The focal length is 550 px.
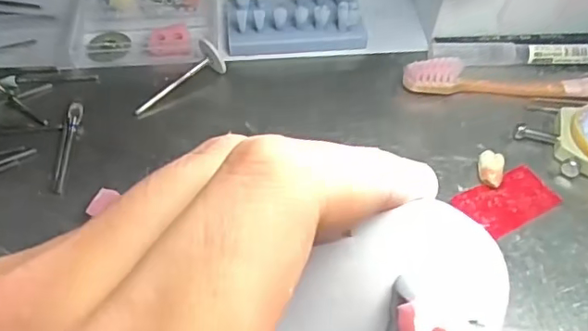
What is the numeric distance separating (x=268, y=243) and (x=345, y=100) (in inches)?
7.16

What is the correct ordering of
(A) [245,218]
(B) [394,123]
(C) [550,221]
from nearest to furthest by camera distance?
(A) [245,218]
(C) [550,221]
(B) [394,123]

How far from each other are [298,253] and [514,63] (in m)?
0.221

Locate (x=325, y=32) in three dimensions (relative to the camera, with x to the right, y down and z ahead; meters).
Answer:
(0.016, -0.067, 0.276)

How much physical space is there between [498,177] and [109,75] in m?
0.182

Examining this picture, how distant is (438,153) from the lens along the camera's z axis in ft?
0.771

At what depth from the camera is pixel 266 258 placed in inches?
3.09

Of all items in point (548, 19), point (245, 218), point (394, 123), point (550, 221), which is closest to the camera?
point (245, 218)

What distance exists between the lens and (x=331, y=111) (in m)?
0.249

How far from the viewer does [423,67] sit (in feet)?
0.829

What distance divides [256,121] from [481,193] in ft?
0.325

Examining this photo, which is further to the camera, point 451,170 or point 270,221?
point 451,170

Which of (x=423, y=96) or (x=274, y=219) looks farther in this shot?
(x=423, y=96)

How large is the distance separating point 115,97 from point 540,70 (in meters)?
0.205

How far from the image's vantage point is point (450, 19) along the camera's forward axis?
0.269 meters

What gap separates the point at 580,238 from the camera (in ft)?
0.688

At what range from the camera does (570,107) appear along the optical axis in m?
0.243

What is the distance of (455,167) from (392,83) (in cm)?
5.4

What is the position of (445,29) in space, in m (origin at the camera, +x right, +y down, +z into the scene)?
(0.075, -0.067, 0.272)

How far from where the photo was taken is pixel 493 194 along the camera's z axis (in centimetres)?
22.1

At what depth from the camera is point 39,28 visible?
27.9 cm

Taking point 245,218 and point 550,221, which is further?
point 550,221

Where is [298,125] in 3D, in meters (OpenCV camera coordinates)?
(0.002, -0.018, 0.243)
